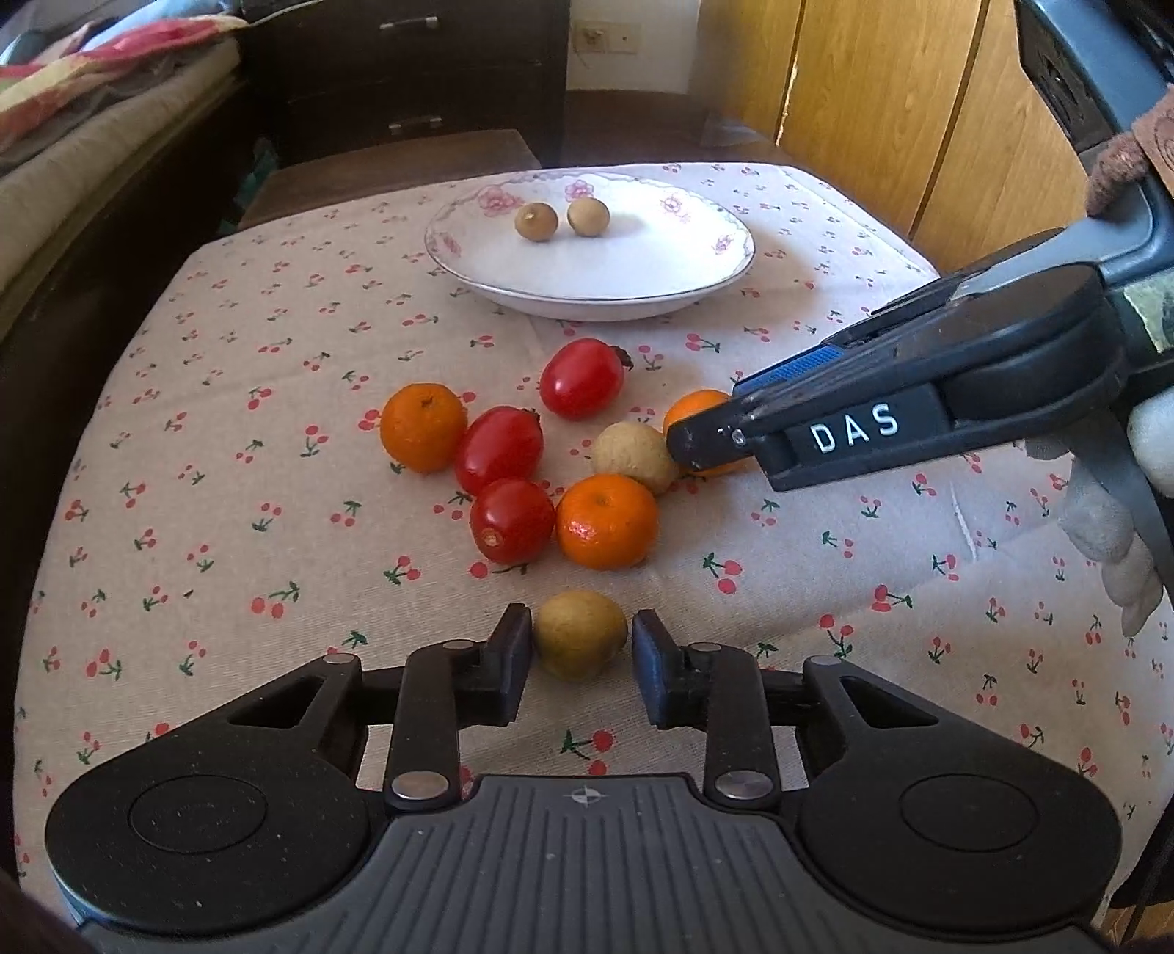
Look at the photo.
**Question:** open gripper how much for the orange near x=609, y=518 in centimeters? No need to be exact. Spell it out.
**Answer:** three centimetres

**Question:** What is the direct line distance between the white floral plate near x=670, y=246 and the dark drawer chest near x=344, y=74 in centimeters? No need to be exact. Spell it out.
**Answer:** seventy-eight centimetres

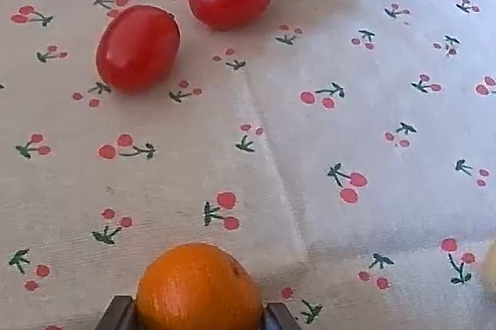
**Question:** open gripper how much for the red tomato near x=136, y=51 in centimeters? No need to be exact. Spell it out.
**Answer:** three centimetres

